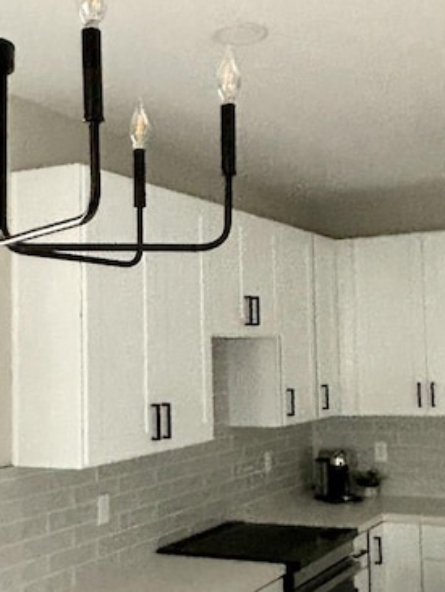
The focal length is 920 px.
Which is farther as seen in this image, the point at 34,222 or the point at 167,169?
the point at 167,169

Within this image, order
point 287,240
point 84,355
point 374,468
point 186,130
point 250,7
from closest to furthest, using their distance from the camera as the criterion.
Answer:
1. point 250,7
2. point 84,355
3. point 186,130
4. point 287,240
5. point 374,468

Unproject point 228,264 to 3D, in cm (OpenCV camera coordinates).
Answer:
(3, -13, 381)

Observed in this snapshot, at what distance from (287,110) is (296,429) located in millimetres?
2271

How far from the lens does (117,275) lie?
3.10m

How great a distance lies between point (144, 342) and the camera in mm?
3222

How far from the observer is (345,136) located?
3788 mm

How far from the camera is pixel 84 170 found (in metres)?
3.01

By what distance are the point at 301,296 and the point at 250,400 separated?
590mm

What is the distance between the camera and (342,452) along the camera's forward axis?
17.1 feet

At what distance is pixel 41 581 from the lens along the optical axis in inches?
123

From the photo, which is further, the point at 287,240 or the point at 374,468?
the point at 374,468

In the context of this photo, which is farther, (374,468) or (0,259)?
(374,468)

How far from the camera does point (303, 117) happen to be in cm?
347

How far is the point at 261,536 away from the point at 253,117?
1.82 meters

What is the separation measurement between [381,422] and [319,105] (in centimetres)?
238

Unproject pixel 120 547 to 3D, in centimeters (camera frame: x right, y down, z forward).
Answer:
(-39, 97, 354)

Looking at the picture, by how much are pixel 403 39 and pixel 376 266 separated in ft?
7.71

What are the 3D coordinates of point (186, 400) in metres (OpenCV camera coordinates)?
(-0.13, 0.39, 3.44)

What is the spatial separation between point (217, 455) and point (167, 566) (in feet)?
2.70

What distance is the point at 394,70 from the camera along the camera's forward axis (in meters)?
2.91

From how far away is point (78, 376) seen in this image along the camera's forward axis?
9.65 ft

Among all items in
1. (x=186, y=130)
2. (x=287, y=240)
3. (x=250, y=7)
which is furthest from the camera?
(x=287, y=240)
